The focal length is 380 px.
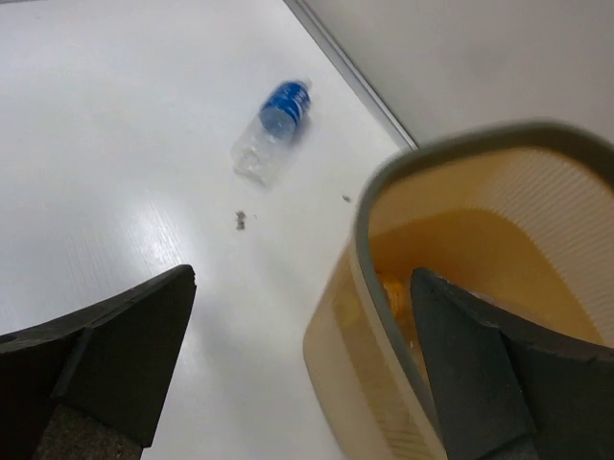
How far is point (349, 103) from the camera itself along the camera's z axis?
2.261ft

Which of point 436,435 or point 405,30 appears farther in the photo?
point 405,30

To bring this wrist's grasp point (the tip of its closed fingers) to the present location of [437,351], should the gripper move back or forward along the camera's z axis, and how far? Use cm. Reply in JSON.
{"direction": "back", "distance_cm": 3.3}

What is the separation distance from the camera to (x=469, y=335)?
0.09m

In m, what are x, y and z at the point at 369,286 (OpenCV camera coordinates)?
(0.028, 0.030, 0.195)

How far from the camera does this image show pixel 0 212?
465 millimetres

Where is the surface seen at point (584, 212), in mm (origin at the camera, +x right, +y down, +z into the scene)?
(228, -13, 315)

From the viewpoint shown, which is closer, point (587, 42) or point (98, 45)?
point (587, 42)

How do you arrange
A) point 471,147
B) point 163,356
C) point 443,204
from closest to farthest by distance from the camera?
point 163,356 < point 471,147 < point 443,204

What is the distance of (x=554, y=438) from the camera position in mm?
63

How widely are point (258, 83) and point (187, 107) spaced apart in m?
0.14

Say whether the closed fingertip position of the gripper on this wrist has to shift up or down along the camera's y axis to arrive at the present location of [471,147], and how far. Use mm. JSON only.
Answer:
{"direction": "up", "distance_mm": 76}

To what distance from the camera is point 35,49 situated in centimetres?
59.5

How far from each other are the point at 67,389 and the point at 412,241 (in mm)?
342

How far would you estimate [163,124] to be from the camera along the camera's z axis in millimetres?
580

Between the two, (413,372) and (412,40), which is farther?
(412,40)

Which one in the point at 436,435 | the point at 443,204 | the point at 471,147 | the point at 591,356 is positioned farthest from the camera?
the point at 443,204

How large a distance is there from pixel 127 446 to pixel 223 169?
1.629ft

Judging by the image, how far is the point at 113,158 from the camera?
0.53m

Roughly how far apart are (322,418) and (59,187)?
449mm

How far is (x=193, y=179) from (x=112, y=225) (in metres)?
0.12

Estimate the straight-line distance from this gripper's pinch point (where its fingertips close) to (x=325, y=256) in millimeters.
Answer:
385

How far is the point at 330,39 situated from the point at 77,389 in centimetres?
81.4

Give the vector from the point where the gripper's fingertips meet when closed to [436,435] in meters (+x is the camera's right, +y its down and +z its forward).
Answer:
(0.062, 0.078, 0.024)

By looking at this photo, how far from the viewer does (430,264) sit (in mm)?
433

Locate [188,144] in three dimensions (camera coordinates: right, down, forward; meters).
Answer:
(-0.194, -0.127, 0.572)

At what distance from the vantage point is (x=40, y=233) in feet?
1.52
